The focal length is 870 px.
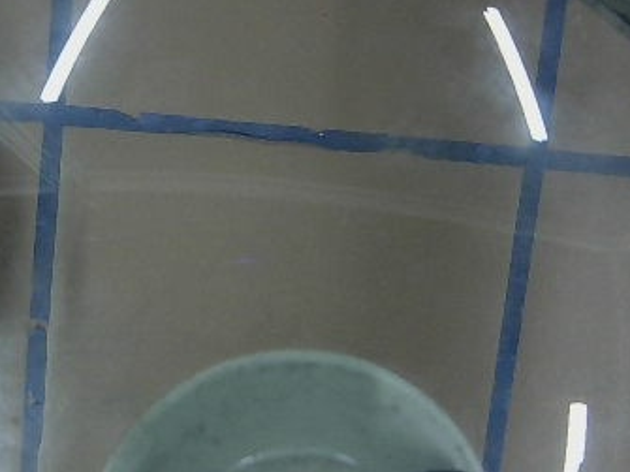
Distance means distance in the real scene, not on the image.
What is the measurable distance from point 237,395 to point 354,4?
0.959ft

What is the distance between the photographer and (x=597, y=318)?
0.456 m

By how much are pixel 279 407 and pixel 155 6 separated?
0.292 metres

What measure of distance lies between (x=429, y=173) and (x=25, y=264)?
204 millimetres

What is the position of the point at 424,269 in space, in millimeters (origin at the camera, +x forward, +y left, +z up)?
(442, -54, -17)

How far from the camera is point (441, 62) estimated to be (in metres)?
0.422

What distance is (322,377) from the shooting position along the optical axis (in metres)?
0.160

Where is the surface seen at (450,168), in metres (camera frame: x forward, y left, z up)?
(0.433, -0.066, 0.033)

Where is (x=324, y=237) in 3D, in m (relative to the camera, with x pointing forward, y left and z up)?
(0.434, -0.004, -0.001)

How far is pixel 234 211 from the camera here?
0.426 metres

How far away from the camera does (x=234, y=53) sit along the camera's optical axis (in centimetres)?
41.0

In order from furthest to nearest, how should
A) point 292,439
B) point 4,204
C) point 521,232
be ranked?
point 521,232, point 4,204, point 292,439

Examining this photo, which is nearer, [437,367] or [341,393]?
[341,393]

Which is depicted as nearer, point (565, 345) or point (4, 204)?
point (4, 204)

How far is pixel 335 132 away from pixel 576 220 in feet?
0.421

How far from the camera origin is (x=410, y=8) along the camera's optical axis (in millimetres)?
415

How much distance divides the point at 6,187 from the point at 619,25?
0.313 m

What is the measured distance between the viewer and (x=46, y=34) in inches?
15.51

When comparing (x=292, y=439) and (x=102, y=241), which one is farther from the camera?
(x=102, y=241)

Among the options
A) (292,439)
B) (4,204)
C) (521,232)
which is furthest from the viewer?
(521,232)

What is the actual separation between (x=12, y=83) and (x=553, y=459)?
333 mm

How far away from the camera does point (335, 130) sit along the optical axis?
0.424 m

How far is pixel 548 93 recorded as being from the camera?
0.412 meters
